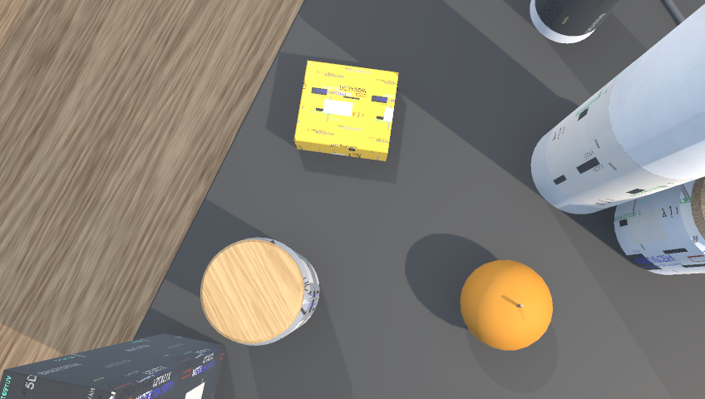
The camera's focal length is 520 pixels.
The box seen at [346, 110] lies at roughly 18.6 inches from the camera.
The depth of the spot at [702, 200] is 14.3 inches.
From the look of it, the jar seen at [258, 291] is 13.8 inches from the camera.
The depth of the spot at [364, 104] is 18.6 inches.
